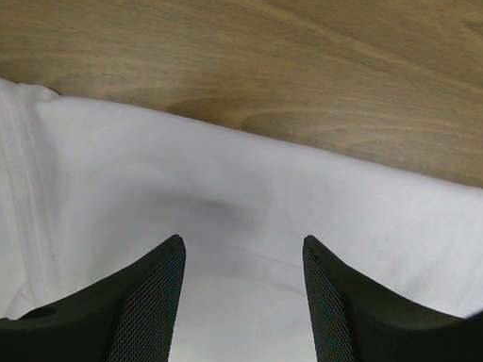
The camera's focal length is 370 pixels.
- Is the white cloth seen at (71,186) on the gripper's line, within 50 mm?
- nope
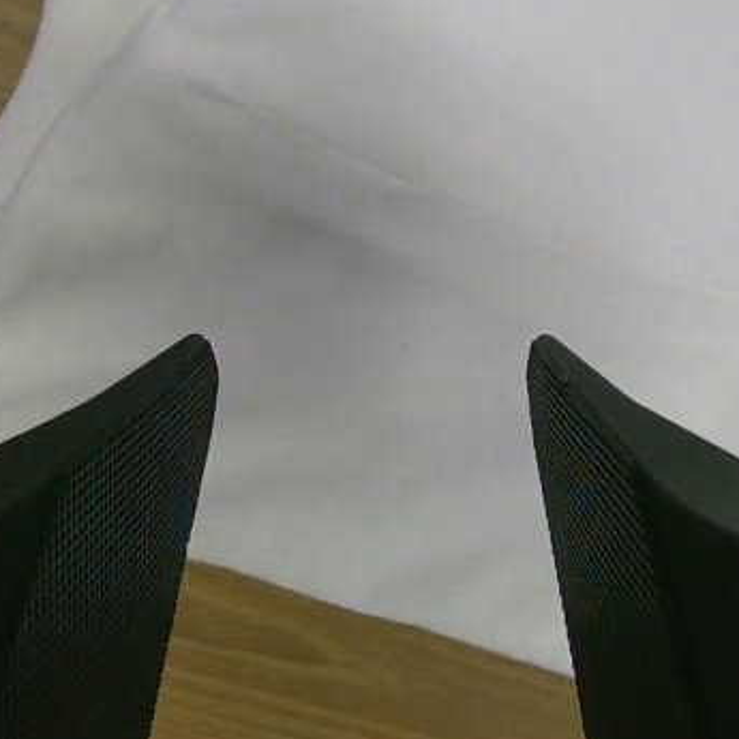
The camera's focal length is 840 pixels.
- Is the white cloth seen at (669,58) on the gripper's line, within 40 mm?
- nope
